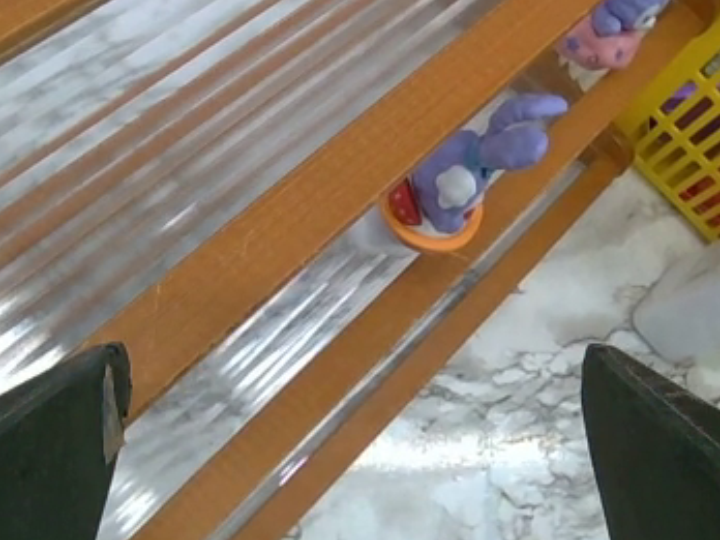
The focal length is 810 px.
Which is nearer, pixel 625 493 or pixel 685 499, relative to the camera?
pixel 685 499

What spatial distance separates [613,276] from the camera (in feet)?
1.90

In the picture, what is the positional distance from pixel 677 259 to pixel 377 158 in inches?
17.93

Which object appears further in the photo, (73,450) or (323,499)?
(323,499)

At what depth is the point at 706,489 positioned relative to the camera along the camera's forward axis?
92 mm

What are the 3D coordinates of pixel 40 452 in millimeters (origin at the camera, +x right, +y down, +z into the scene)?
(-45, 26, 115)

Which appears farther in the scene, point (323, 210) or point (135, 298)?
point (323, 210)

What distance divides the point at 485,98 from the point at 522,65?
0.061ft

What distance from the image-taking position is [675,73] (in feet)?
1.70

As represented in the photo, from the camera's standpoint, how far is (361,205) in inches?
8.06

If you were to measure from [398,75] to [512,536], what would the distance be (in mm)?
352

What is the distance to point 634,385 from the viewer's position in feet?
0.39

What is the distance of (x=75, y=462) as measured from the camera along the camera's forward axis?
12.8 cm

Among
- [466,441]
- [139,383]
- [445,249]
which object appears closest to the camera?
[139,383]

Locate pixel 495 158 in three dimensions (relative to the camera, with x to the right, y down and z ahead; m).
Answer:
(0.047, -0.039, 0.278)

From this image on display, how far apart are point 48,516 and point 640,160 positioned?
1.818ft

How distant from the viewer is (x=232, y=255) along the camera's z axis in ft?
0.63

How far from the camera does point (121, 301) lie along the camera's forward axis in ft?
0.62

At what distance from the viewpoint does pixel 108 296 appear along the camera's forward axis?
190 mm

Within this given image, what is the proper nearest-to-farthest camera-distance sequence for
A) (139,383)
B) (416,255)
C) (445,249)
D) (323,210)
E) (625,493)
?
(625,493) → (139,383) → (323,210) → (445,249) → (416,255)

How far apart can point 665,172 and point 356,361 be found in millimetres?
355

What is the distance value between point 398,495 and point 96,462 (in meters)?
0.37

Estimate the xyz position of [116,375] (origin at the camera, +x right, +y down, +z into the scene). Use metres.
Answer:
(-0.044, 0.019, 0.148)
